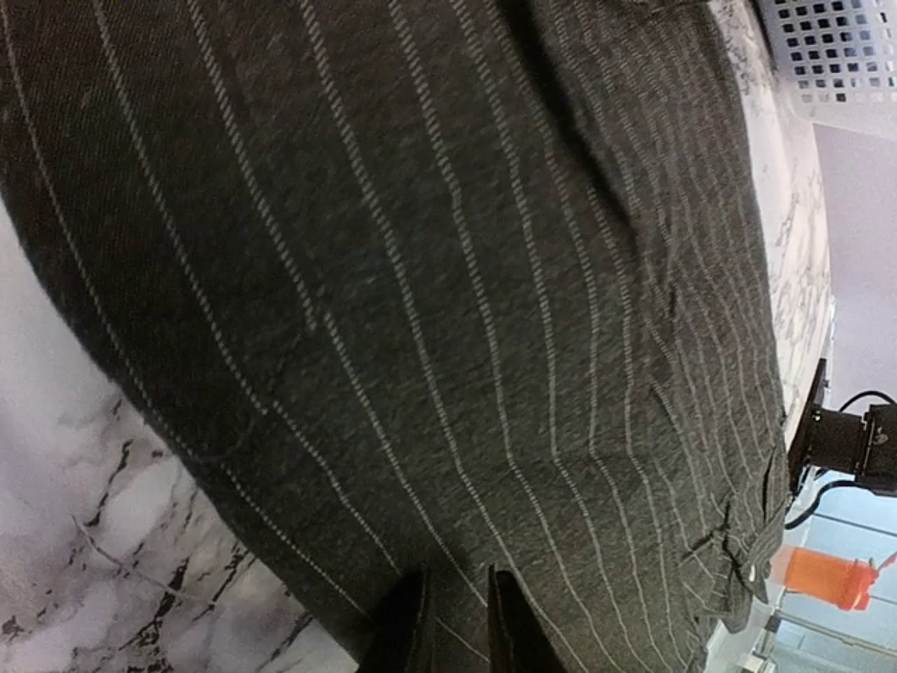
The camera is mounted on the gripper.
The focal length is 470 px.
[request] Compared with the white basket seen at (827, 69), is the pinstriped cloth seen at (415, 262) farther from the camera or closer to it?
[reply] closer
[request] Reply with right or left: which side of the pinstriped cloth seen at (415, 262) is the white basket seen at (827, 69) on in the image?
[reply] right
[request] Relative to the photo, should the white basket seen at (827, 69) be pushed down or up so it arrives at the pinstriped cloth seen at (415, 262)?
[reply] down
